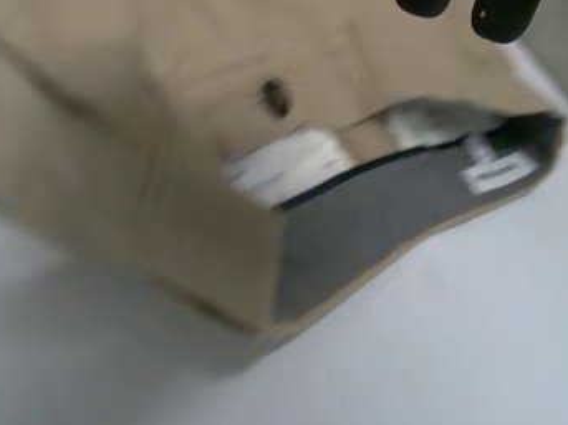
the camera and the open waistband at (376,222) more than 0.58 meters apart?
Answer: Nope.
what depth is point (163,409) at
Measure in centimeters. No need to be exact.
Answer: 20 centimeters.
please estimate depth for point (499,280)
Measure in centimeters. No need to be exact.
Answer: 35 centimeters.
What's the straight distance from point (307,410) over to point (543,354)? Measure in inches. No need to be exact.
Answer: 6 inches.
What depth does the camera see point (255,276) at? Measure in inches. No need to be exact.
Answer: 10 inches.
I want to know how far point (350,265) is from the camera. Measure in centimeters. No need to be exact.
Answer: 29 centimeters.
